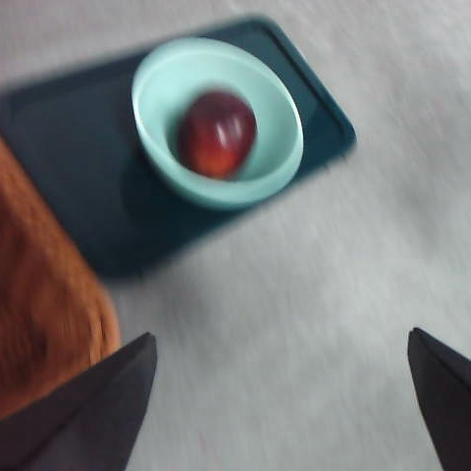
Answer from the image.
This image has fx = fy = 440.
1. Which side of the dark tray at <66, 127> would you tap to send it toward the middle of the picture, right or left? Return JSON.
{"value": "left"}
2. Which border of the image, right or left, is nearer to the dark tray at <66, 127>? Return JSON.
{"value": "left"}
